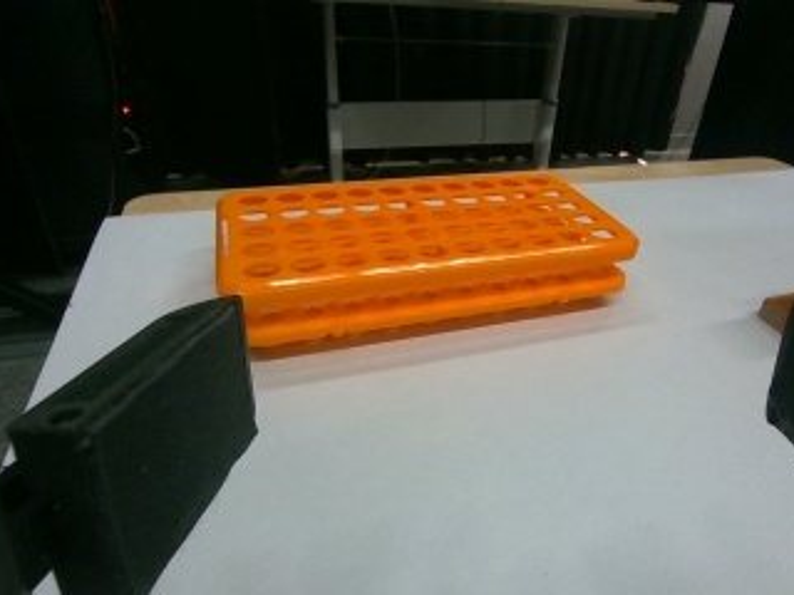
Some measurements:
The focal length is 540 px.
Input: What is the distance between the camera and the orange rack, in cm? Round it. Spell it out.
Output: Twenty-nine centimetres.
Input: How long is the orange rack from one end to the other, in cm? Round it. Spell it out.
Output: Twenty-four centimetres.
